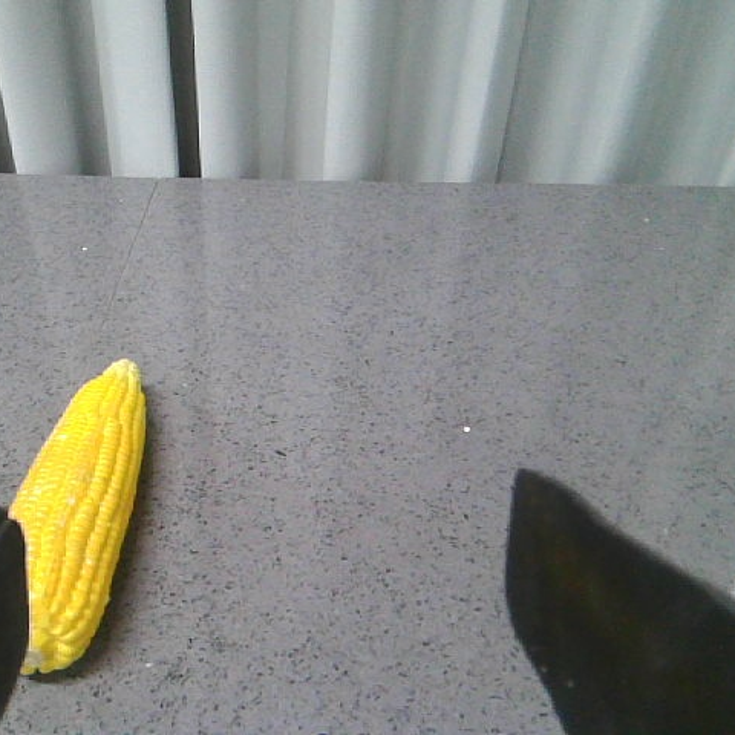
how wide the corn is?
0.049 meters.
